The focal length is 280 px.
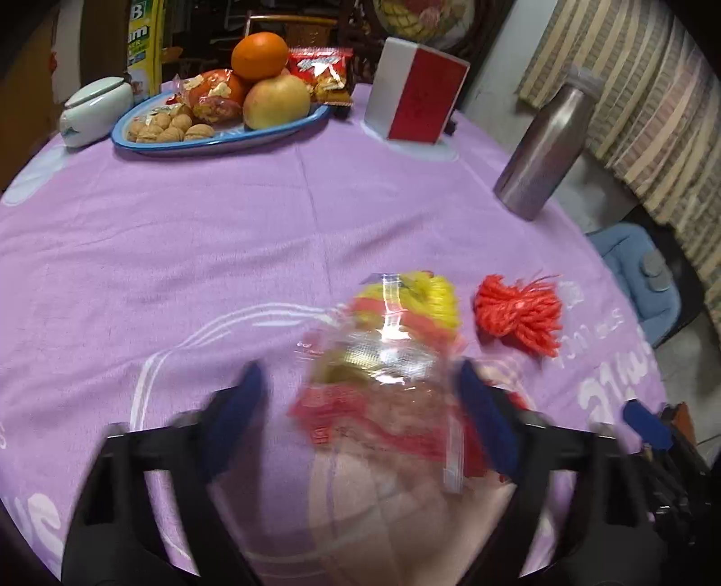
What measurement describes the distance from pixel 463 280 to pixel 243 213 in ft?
0.566

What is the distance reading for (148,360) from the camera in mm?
110

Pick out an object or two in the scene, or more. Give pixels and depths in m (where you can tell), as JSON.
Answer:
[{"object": "yellow yarn pompom", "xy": [428, 297]}, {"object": "purple printed tablecloth", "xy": [225, 226], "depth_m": 0.177}]

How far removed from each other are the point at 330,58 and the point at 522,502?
46.5cm

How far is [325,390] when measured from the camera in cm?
10.5

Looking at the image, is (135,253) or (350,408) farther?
(135,253)

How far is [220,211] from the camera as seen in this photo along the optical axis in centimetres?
18.4

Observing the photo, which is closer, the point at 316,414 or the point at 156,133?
the point at 316,414

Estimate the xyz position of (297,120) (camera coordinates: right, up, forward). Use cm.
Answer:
(-7.3, 19.2, 26.8)

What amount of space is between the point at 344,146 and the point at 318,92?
0.108 meters

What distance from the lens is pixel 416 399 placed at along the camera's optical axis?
0.098m

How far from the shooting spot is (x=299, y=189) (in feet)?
0.721

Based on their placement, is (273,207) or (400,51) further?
(400,51)

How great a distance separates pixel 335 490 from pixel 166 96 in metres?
0.542

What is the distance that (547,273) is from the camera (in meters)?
0.245

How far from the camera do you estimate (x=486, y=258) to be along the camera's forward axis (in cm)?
22.7

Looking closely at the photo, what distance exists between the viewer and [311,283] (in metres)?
0.165

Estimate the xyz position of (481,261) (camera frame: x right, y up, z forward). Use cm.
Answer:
(10.3, 2.4, 22.3)
